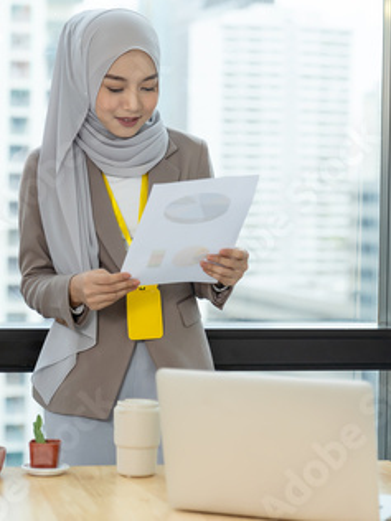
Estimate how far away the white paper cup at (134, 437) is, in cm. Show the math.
Opposite edges: (136, 398), (138, 477)
Real span ≈ 14.5 cm
Span in the image = √((138 − 136)² + (477 − 398)²) = 79 px
Focal length ≈ 1100 px
Distance from the camera = focal length × real span ÷ span in the image = 1100 × 14.5 ÷ 79 = 201.9 cm
